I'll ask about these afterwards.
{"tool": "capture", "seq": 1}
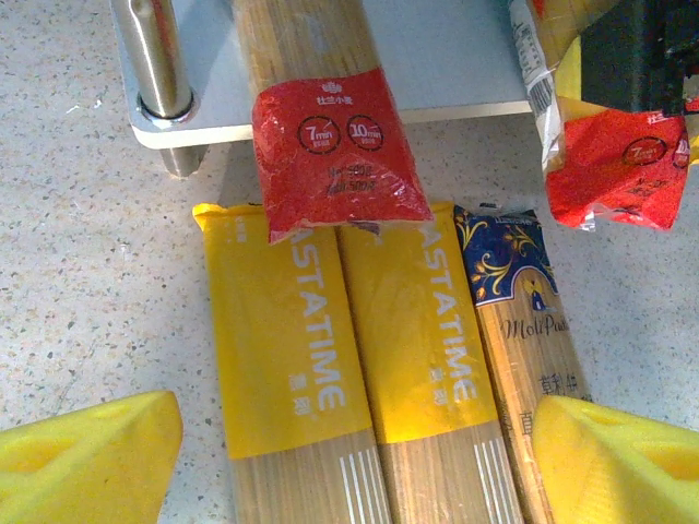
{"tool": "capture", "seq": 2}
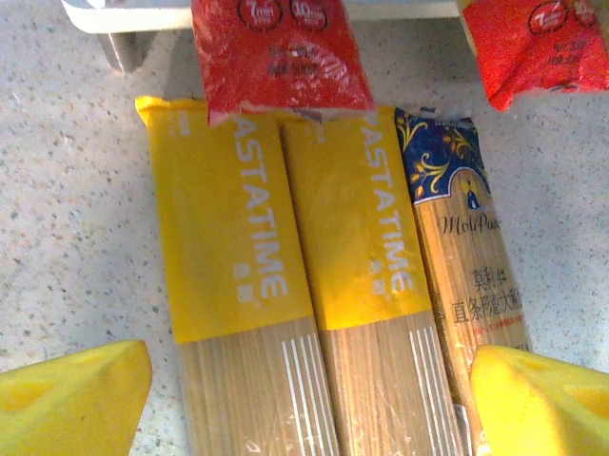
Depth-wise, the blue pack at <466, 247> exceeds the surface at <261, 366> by 0.04 metres.
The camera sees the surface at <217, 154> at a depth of 0.22 metres.
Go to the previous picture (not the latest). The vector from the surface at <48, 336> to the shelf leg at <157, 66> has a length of 0.16 metres.
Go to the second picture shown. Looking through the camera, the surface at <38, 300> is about 0.21 metres away.
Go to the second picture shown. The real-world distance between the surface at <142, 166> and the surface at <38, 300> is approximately 0.10 metres.
